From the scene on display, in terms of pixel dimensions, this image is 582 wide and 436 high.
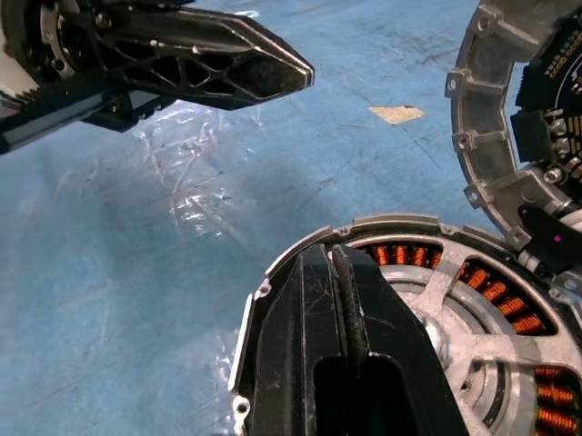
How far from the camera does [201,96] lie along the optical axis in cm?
11.9

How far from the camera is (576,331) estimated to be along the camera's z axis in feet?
0.298

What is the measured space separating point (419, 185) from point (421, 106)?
7.3 cm

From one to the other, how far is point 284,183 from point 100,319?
10.7cm

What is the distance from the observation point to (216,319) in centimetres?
14.2

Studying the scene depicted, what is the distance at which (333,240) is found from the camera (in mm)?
116

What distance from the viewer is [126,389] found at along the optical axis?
129mm

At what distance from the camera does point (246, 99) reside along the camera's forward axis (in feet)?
0.384

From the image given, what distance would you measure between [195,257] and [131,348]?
0.152 feet

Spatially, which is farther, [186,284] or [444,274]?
[186,284]

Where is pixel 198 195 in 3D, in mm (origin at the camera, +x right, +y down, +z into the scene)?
(-47, -13, 195)

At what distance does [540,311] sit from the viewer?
0.097 m

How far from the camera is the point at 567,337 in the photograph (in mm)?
89

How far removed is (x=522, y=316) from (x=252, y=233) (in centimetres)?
11.1

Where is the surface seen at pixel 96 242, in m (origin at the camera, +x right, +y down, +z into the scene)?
(-0.098, 0.012, 0.185)

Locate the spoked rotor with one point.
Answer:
(446, 296)

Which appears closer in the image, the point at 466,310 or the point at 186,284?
the point at 466,310

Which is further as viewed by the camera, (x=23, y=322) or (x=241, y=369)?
(x=23, y=322)
